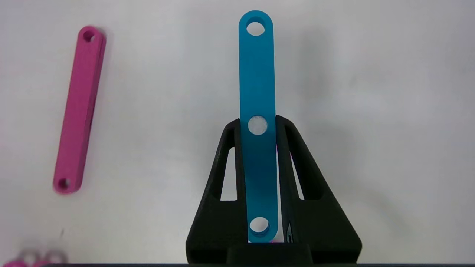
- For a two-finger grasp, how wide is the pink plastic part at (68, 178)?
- 0.019 meters
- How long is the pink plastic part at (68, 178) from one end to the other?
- 0.126 meters
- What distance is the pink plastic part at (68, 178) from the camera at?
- 0.177 meters
